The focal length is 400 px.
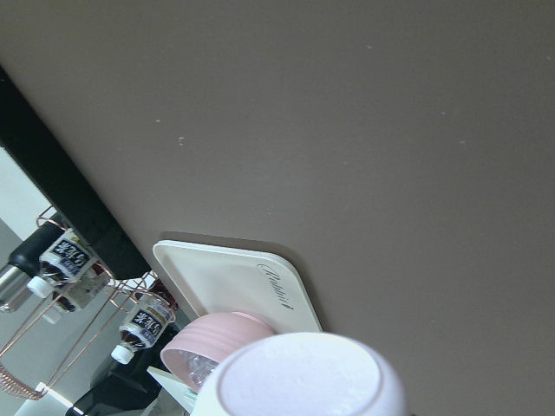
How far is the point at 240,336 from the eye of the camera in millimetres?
514

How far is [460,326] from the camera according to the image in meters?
0.404

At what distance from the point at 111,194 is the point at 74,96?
0.467 ft

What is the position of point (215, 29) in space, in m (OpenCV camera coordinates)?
(-0.044, -0.128, 0.283)

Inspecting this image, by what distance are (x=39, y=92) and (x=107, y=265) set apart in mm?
245

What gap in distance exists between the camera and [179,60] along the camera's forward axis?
0.316 meters

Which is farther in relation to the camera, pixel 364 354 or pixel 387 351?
pixel 387 351

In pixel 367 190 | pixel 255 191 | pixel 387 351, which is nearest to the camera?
pixel 367 190

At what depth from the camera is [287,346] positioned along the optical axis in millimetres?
148

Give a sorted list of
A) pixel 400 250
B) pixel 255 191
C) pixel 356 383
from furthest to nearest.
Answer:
pixel 255 191 > pixel 400 250 > pixel 356 383

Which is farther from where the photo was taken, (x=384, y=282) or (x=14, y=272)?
(x=14, y=272)

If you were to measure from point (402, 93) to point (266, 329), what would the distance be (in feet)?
1.284

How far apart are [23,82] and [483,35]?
427 mm

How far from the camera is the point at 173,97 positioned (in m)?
0.347

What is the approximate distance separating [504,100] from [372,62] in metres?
0.081

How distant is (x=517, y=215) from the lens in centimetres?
28.9

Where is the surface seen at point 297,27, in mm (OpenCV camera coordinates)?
(12, -118, 259)

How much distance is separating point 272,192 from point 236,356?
0.800ft

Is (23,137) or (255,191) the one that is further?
(23,137)

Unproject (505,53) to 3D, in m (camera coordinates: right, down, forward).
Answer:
(0.125, -0.087, 0.221)

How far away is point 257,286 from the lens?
51.1 centimetres

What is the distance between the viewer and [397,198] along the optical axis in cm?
32.3

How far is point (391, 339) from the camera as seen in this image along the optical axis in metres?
0.474
